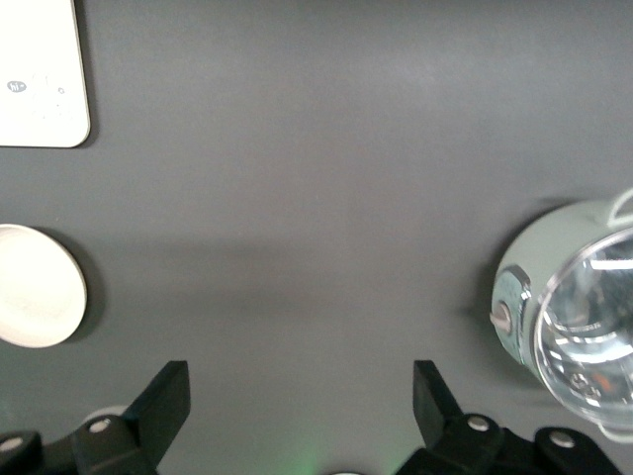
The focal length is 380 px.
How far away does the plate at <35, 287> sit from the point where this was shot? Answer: 60.0 cm.
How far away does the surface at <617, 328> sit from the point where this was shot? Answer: 49.2 cm.
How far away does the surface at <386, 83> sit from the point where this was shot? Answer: 48.8 cm.
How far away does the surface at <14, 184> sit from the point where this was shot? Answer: 56.4 cm.
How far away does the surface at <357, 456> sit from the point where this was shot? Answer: 64.2 cm.
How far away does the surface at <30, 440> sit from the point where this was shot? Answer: 10.1 cm.
